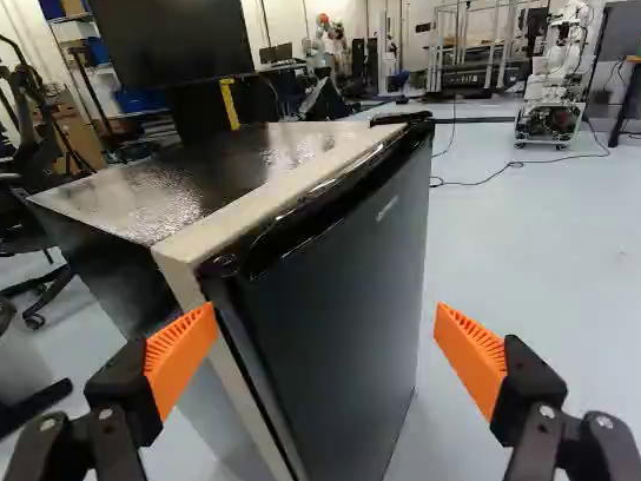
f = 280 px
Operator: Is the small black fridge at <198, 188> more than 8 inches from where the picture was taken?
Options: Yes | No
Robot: Yes
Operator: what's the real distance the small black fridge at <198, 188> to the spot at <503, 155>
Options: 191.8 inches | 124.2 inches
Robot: 124.2 inches
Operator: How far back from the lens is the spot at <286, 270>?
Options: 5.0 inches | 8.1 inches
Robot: 8.1 inches
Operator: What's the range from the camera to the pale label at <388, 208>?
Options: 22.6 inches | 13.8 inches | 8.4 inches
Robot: 13.8 inches
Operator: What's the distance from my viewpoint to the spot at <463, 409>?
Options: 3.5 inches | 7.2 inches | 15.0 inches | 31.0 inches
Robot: 31.0 inches
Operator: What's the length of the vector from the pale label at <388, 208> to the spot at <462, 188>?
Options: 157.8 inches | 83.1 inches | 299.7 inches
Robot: 83.1 inches
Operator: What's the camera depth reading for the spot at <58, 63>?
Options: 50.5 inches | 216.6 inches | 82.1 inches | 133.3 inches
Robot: 133.3 inches
